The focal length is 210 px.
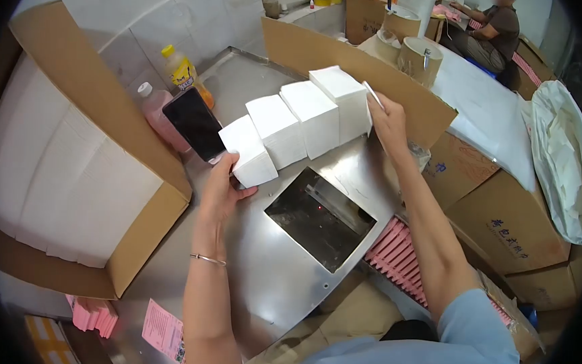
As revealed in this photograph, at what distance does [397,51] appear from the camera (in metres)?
0.383

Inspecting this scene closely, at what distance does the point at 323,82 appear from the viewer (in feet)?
1.126

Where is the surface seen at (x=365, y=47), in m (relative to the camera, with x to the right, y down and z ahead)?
(0.211, -0.373, 0.463)

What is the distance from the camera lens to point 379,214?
36.0cm

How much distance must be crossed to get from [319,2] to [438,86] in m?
0.808

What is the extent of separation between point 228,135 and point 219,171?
9.1 cm

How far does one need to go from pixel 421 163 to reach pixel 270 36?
0.462m

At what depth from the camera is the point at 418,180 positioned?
0.941 ft

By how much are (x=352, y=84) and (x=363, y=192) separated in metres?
0.205

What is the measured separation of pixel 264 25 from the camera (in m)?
0.397

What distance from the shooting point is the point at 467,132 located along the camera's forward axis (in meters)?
0.331

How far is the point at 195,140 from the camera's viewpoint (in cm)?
46.7

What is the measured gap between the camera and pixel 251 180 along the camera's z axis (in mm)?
373

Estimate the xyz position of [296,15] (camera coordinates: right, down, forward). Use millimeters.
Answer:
(28, -774, 738)

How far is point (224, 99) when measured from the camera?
527 mm

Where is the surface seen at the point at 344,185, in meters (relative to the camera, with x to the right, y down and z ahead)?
(0.101, 0.007, 0.388)

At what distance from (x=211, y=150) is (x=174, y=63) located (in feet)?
0.755

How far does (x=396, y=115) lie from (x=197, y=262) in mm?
388
